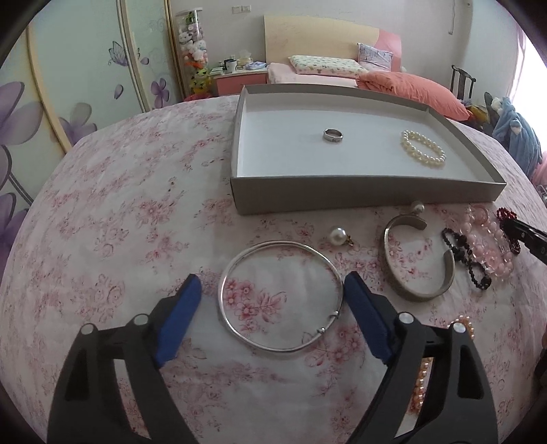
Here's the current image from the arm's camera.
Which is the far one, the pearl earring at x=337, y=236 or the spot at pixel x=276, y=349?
pearl earring at x=337, y=236

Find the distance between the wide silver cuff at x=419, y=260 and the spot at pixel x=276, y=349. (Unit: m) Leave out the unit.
0.116

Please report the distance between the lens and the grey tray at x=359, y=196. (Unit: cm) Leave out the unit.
14.1

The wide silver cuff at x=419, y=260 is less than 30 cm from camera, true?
yes

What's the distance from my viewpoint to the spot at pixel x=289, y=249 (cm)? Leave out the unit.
13.5

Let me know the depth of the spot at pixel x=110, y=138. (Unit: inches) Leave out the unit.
10.4

